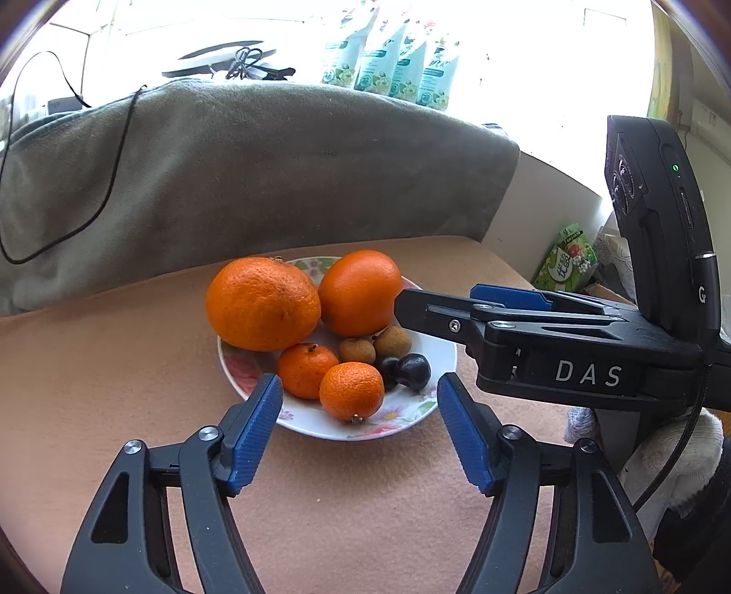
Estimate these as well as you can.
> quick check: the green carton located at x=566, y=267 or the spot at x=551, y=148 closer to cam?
The green carton located at x=566, y=267 is in front.
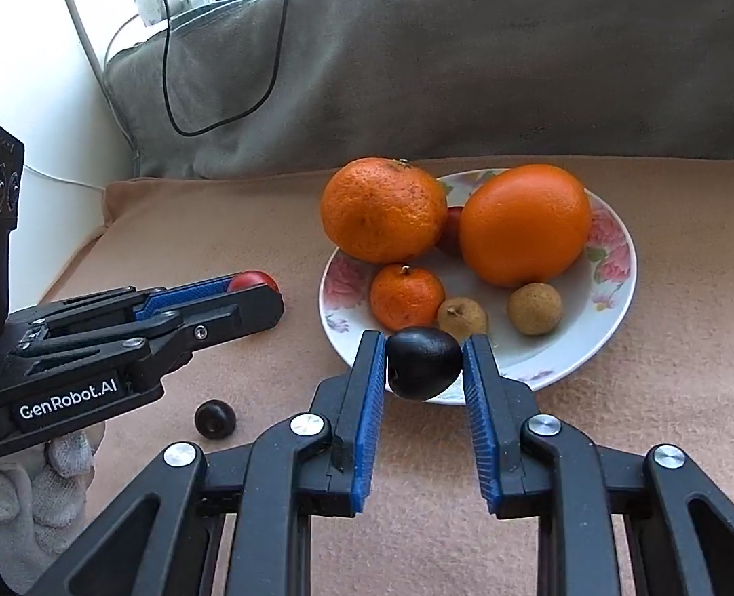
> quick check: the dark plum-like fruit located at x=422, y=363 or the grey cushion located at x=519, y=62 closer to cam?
The dark plum-like fruit is in front.
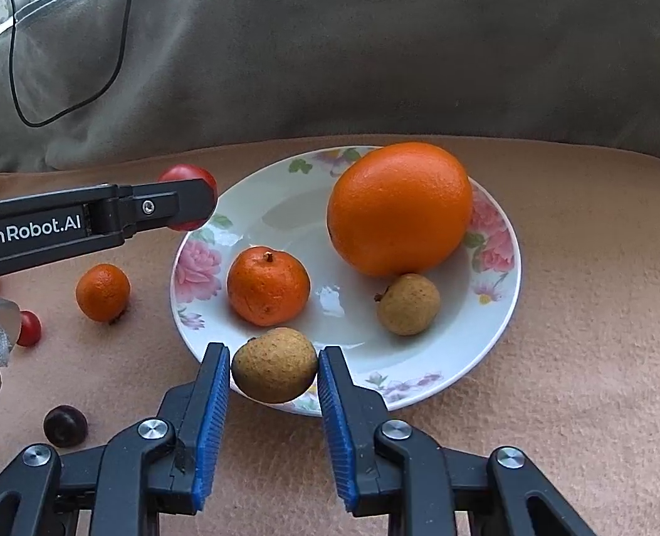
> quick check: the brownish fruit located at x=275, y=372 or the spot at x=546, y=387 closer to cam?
The brownish fruit located at x=275, y=372 is in front.
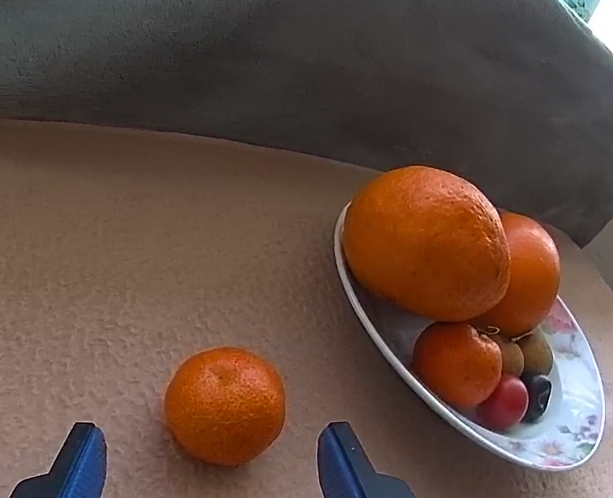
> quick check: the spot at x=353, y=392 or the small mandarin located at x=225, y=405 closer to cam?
The small mandarin located at x=225, y=405 is in front.
